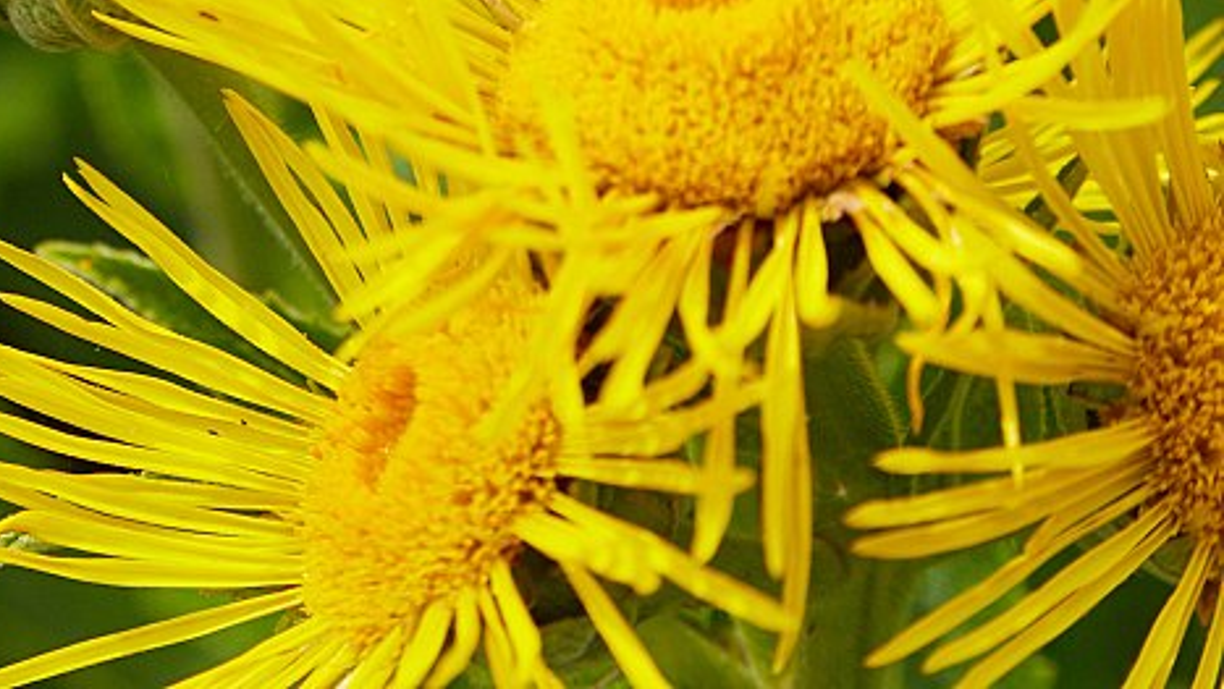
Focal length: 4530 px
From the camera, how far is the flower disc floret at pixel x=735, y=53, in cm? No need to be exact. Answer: 29
